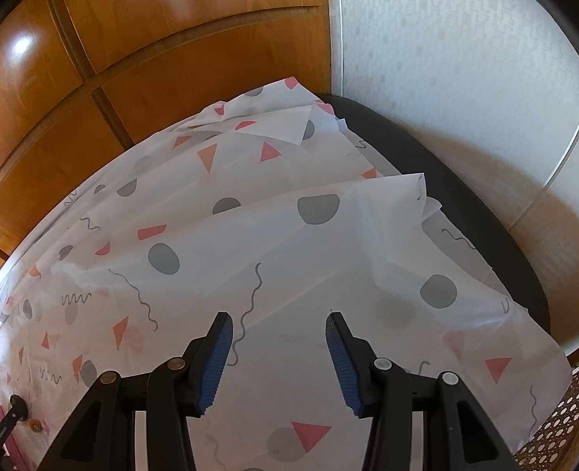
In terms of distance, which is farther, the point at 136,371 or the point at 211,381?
the point at 136,371

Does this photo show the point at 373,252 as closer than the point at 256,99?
Yes

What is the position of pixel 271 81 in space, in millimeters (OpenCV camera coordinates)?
(-27, -261, 344)

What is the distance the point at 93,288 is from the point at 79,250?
0.186 ft

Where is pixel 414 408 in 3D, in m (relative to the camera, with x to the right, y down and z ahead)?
(0.045, 0.058, 0.058)

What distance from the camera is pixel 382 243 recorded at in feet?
0.53

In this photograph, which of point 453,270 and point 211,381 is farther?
point 453,270

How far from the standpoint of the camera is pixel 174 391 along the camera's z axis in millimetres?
55

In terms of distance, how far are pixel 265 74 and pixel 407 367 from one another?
427 mm

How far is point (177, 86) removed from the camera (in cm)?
27.3

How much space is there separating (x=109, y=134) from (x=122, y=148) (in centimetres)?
3.6

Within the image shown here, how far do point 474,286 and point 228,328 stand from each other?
7.15 inches

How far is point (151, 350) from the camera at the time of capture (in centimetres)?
16.5

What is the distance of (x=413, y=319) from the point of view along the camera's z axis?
0.535 ft

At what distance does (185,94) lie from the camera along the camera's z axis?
0.950 feet

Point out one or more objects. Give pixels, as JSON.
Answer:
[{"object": "wicker basket", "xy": [556, 422]}]

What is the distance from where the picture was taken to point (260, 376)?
0.15 metres

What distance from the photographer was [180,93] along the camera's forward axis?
0.28 meters
